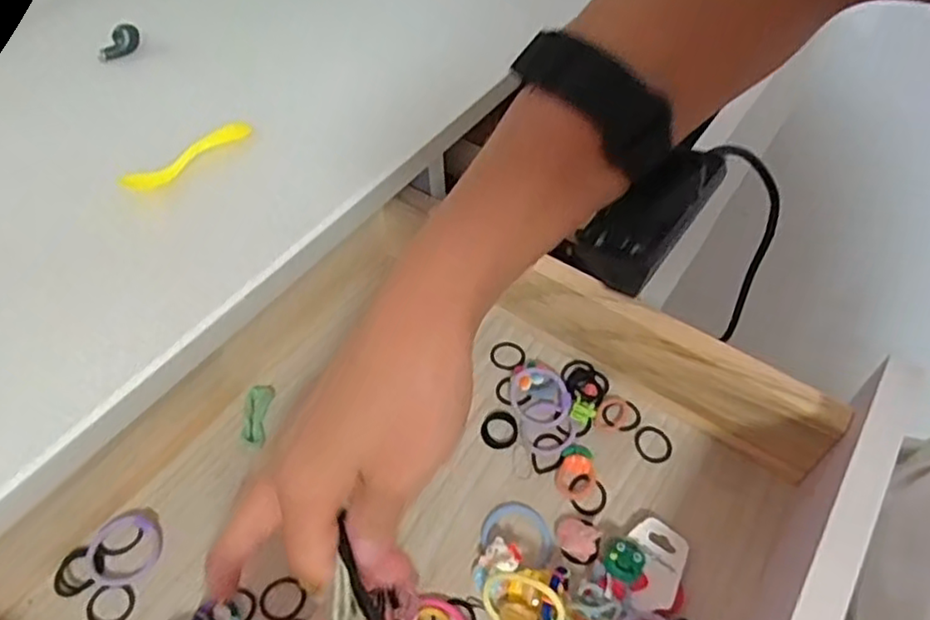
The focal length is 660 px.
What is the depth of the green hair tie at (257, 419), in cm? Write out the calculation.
Edge pixels: (263, 384), (250, 445)
Real size ≈ 3.6 cm
Apparent size = √((263 - 250)² + (445 - 384)²) = 62 px
Distance = focal length × real size / apparent size = 660 × 3.6 / 62 = 38.3 cm
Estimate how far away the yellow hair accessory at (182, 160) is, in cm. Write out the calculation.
Edge pixels: (128, 189), (251, 126)
Real size ≈ 7.6 cm
Apparent size = √((251 - 128)² + (189 - 126)²) = 138 px
Distance = focal length × real size / apparent size = 660 × 7.6 / 138 = 36.3 cm
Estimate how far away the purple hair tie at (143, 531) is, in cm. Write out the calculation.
Edge pixels: (87, 547), (163, 547)
Real size ≈ 3.9 cm
Apparent size = 163 - 87 = 76 px
Distance = focal length × real size / apparent size = 660 × 3.9 / 76 = 33.9 cm
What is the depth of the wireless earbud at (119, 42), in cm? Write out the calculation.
Edge pixels: (130, 23), (105, 62)
Real size ≈ 3.0 cm
Apparent size = √((130 - 105)² + (62 - 23)²) = 46 px
Distance = focal length × real size / apparent size = 660 × 3.0 / 46 = 43.0 cm
